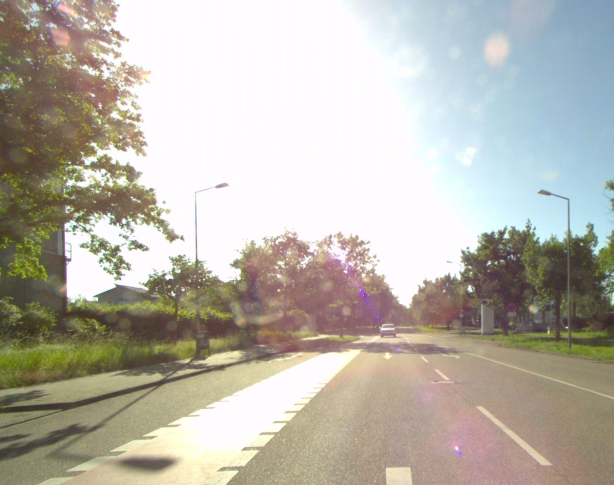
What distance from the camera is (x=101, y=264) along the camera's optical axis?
692 inches

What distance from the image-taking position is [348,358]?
1893 cm

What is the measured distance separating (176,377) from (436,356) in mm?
11503

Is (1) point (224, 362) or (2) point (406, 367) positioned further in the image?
(1) point (224, 362)

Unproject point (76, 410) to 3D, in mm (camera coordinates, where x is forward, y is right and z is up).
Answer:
(9106, -4768, -3605)

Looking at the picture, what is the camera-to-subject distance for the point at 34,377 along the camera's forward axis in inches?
482

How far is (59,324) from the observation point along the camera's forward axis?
27.8 metres

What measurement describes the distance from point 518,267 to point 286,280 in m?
23.7

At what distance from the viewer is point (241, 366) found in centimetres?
1754

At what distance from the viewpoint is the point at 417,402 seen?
302 inches

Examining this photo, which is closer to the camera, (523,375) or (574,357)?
(523,375)

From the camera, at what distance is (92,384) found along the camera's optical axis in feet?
41.2

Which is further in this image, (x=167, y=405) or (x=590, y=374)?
(x=590, y=374)

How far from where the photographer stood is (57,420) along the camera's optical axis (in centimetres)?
860

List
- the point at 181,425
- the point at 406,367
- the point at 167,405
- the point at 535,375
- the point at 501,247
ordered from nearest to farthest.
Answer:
the point at 181,425 < the point at 167,405 < the point at 535,375 < the point at 406,367 < the point at 501,247

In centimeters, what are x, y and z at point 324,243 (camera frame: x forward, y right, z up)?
(4155, 209, -13)

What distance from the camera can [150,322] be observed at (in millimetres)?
26615

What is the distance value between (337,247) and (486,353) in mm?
24457

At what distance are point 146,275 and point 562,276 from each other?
24645mm

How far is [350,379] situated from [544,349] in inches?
615

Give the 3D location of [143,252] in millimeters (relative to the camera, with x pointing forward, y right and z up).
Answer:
(15594, -5419, -505)

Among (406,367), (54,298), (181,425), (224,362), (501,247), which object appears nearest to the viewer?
(181,425)

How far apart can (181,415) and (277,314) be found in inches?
2758
